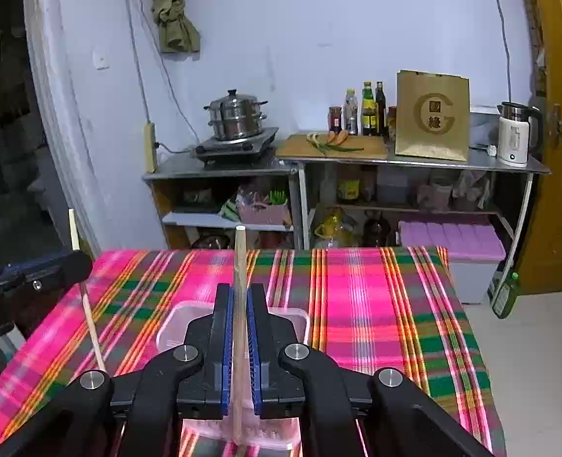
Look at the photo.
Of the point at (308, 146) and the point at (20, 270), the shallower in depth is the point at (20, 270).
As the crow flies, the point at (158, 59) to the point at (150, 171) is 609 mm.
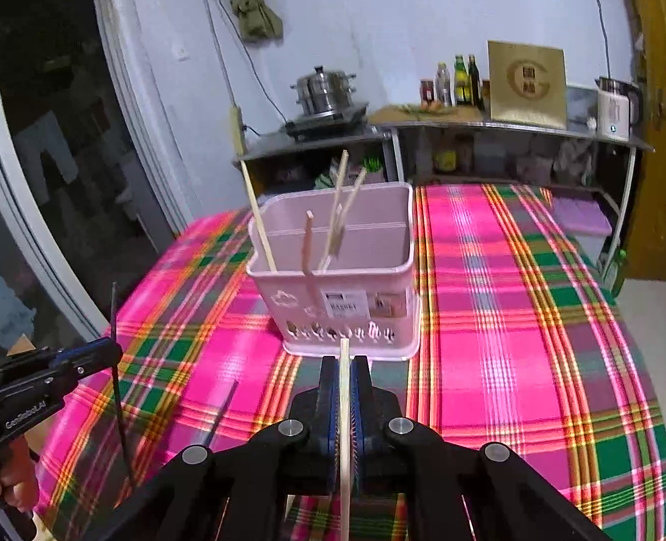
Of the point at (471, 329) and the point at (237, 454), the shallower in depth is the point at (237, 454).
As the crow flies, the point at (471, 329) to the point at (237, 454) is 283 mm.
